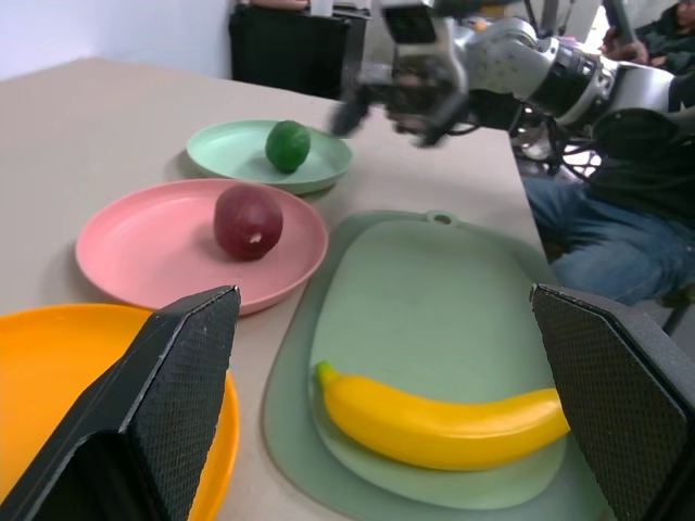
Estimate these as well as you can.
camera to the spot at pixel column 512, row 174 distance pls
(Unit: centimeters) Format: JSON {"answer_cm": 62.9}
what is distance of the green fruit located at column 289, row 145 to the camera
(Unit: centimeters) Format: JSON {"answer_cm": 49.0}
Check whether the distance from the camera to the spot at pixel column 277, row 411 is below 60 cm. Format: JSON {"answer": true}
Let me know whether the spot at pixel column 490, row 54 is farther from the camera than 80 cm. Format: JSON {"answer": false}
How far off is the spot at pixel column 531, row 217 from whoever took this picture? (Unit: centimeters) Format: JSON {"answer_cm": 49.3}
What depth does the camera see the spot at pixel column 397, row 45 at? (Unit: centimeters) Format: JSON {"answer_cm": 33.6}
